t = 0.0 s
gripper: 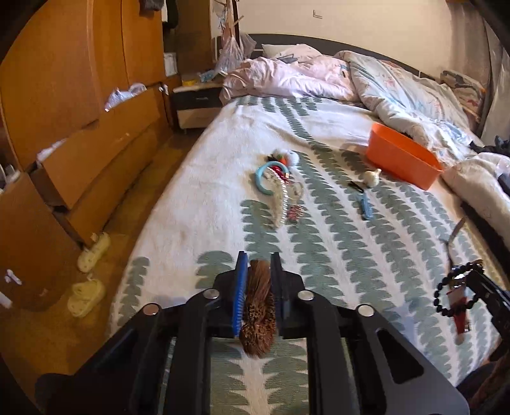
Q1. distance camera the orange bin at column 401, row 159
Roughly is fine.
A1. 323 mm.

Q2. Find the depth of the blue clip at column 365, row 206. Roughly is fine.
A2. 295 mm.

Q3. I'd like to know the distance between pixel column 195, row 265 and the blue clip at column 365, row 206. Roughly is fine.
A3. 275 mm.

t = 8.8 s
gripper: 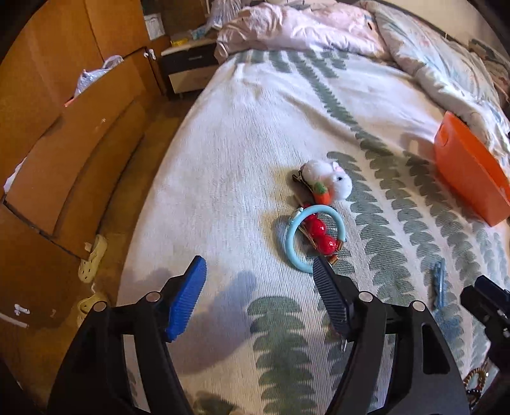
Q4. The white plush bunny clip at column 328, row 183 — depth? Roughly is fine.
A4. 182 mm.

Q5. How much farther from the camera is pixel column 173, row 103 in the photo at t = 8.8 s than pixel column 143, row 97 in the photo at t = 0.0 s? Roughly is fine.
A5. 417 mm.

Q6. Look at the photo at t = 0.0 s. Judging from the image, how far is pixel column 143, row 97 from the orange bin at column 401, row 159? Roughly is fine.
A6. 1149 mm.

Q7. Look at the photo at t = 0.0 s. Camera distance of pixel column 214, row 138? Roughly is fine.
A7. 510 mm.

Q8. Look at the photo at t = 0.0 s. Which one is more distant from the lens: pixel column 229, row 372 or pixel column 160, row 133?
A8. Pixel column 160, row 133.

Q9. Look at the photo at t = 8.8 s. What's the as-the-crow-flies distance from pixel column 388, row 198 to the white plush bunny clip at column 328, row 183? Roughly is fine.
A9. 99 mm.

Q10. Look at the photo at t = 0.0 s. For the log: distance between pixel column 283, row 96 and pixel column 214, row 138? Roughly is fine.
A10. 532 mm.

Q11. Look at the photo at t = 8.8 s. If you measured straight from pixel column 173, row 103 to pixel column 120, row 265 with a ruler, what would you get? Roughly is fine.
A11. 1171 mm.

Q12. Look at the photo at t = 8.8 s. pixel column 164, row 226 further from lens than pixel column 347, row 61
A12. No.

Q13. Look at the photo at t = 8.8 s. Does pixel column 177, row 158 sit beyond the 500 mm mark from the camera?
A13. No.

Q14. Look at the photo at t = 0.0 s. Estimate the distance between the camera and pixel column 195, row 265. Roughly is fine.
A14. 226 mm.

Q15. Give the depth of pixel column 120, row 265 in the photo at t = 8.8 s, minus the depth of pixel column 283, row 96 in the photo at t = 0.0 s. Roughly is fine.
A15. -196 mm.

